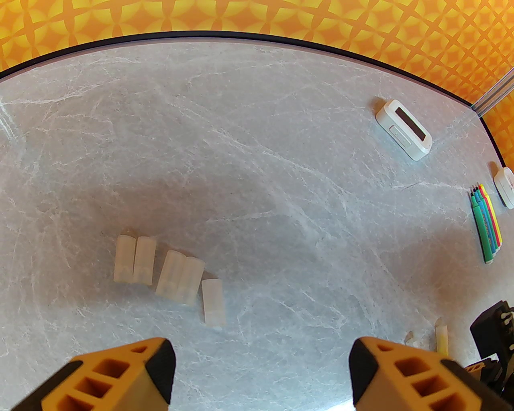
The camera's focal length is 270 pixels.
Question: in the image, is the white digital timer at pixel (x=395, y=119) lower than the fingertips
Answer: no

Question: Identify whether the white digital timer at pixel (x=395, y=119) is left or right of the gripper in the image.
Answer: right

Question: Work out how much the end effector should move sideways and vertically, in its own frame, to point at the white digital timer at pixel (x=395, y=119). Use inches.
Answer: 7.9 inches right; 2.3 inches up

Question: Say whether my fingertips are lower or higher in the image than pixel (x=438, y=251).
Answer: lower

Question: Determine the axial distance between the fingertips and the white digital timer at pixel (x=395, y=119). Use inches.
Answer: ~10.2 inches

